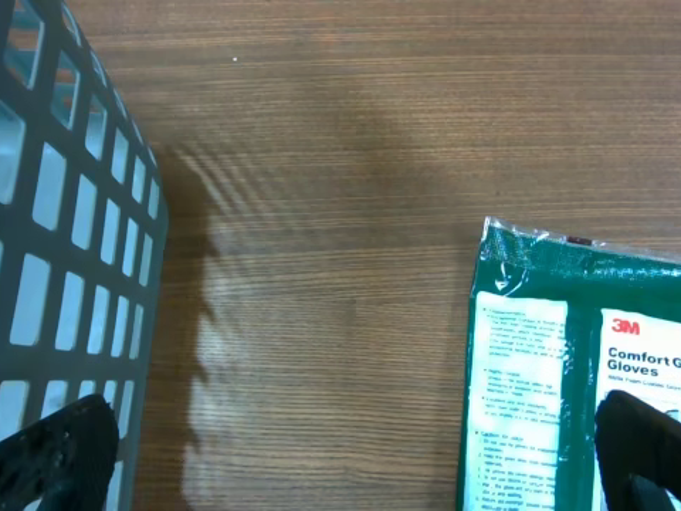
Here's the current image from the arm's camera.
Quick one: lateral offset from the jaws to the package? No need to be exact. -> right 129 mm
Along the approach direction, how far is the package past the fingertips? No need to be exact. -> 145 mm
